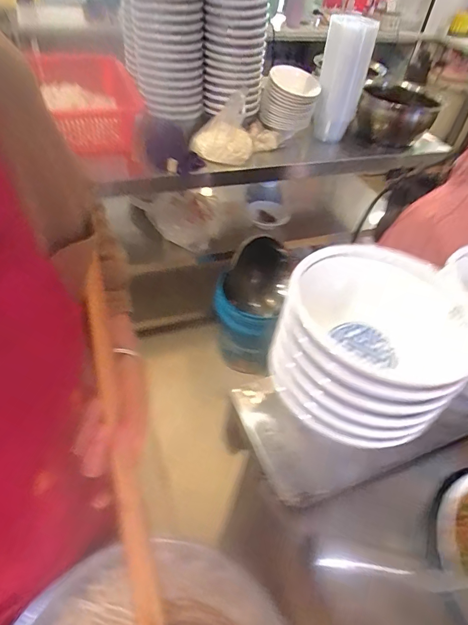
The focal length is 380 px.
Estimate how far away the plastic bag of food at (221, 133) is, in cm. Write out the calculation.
Opposite edges: (235, 90), (235, 166)
True size ≈ 22.9 cm
Size in pixels = 166 − 90 = 76 px
Depth = focal length × true size ÷ size in pixels = 380 × 22.9 ÷ 76 = 114.5 cm
